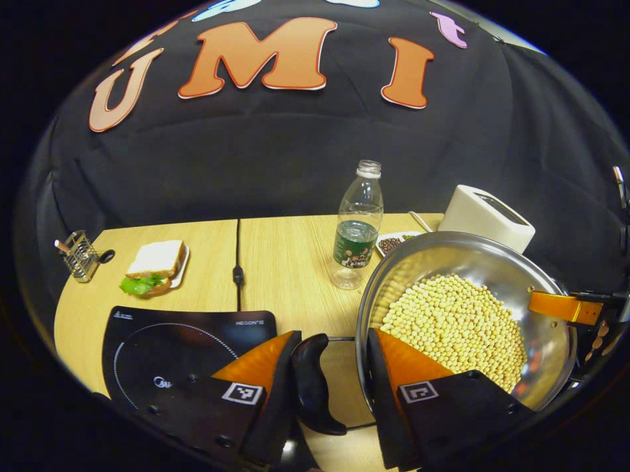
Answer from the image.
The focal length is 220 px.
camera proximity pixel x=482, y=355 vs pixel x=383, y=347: Pixel x=383, y=347
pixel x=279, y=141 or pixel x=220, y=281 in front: Pixel x=220, y=281
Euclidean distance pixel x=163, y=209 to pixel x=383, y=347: 65 cm
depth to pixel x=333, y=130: 45 cm
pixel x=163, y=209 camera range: 51 cm
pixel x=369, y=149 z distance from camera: 51 cm
